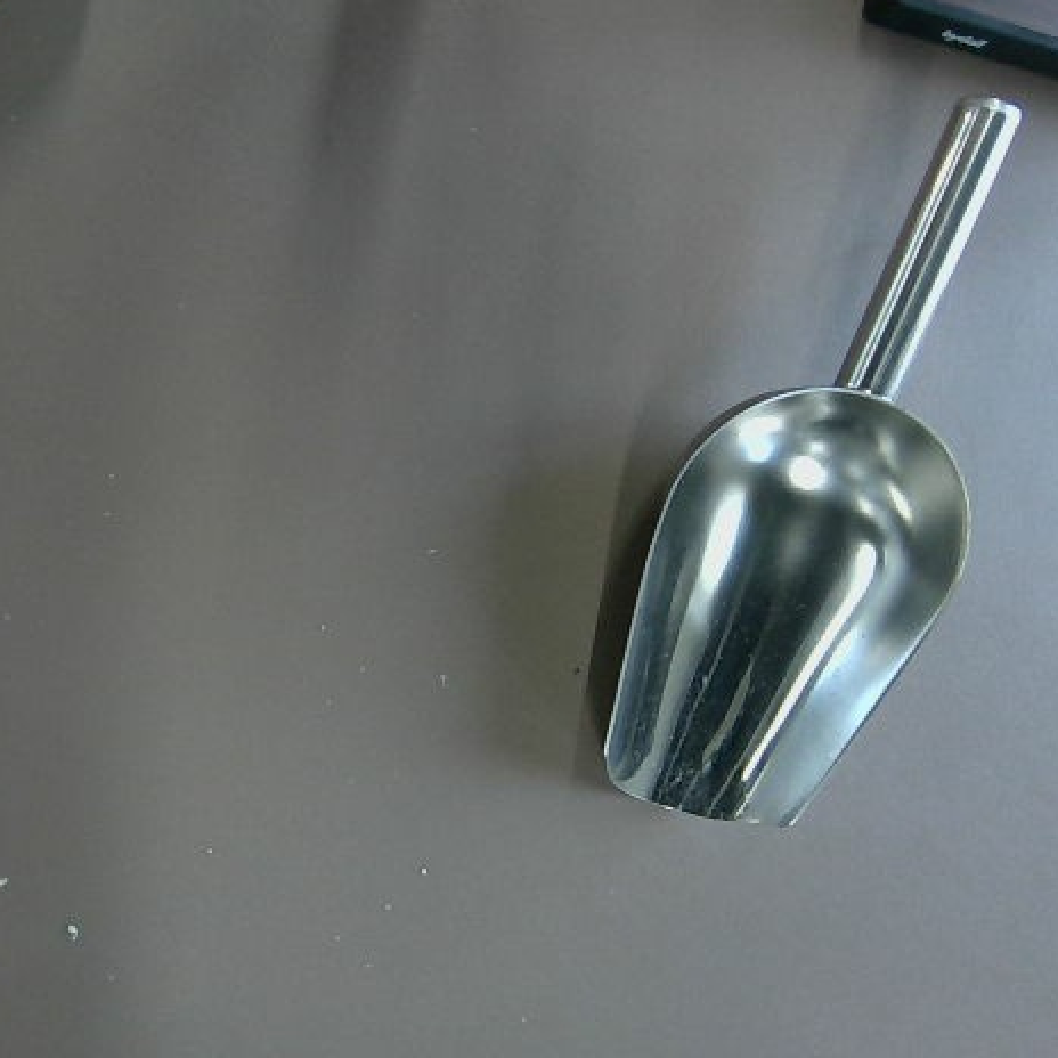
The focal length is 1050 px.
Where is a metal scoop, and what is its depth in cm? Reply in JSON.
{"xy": [803, 566], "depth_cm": 33.9}
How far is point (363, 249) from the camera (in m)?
0.344
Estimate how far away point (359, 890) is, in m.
0.346
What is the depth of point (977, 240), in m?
0.372
